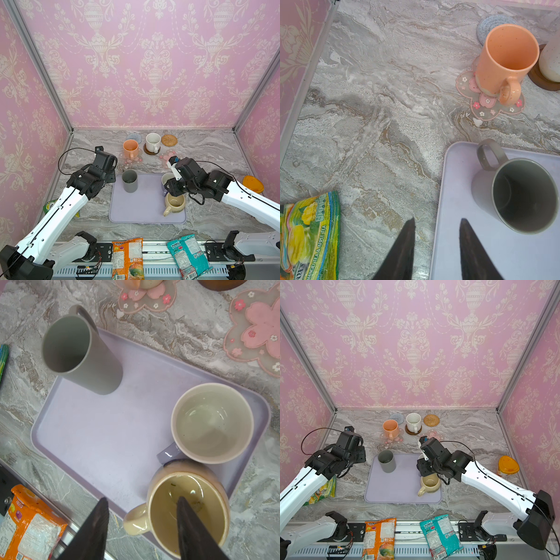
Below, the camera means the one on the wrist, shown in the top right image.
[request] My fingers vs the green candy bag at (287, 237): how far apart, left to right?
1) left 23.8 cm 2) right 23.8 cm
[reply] 1)
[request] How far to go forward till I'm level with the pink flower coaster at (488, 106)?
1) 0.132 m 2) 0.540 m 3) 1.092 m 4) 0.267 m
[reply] 4)
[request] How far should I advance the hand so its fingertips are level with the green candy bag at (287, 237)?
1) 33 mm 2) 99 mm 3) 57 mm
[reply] 2)
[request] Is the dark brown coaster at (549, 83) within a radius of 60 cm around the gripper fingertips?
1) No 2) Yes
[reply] 2)
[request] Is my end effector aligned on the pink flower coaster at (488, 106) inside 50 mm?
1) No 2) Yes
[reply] 1)
